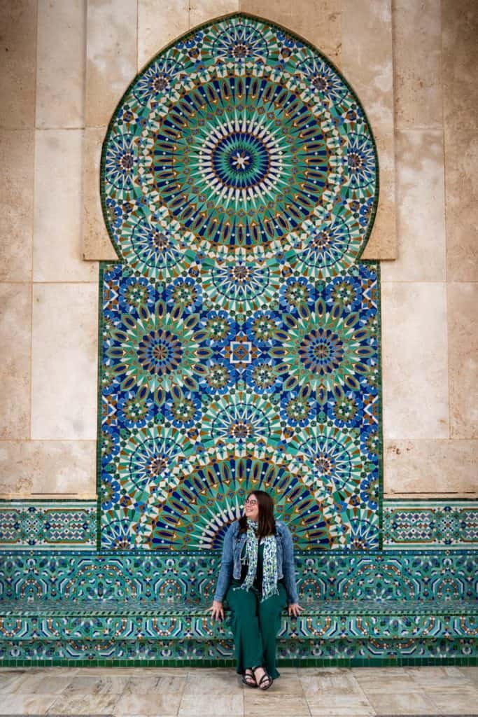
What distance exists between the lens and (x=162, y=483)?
418 cm

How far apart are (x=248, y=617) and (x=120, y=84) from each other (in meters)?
2.87

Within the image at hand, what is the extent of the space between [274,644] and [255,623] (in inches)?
5.2

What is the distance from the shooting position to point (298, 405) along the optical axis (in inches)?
166

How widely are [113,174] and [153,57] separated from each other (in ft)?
2.26

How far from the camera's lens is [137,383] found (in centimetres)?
423

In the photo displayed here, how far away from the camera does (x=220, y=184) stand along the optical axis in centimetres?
434

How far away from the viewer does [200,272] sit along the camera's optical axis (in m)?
4.28

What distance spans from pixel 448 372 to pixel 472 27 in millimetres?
1918

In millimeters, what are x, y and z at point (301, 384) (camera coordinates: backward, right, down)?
(-4230, 337, 137)

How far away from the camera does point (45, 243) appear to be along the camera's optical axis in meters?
4.30

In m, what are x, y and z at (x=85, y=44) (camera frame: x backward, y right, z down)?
(-4.39, -0.86, -1.75)

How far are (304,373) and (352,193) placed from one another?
1020 mm

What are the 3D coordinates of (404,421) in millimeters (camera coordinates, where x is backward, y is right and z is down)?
(-4215, 881, 334)

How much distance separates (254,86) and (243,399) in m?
1.73

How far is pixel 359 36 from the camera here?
14.3 ft

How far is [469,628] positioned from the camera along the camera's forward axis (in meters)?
3.85

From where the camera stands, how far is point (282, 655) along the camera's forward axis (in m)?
3.85
